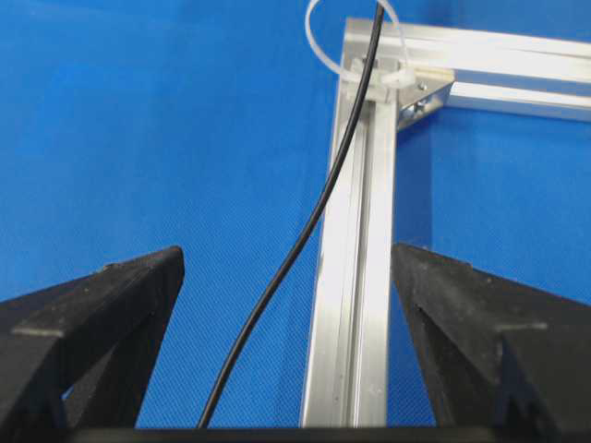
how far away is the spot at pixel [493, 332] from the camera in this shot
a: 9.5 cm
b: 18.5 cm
a
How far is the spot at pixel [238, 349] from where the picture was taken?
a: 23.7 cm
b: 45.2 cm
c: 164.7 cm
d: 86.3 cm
a
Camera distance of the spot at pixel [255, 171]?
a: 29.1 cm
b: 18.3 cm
a
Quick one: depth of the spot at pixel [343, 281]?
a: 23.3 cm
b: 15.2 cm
a
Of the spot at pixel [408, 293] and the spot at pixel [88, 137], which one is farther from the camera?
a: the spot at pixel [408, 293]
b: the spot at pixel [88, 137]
b
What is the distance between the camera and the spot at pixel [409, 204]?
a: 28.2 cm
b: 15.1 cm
a
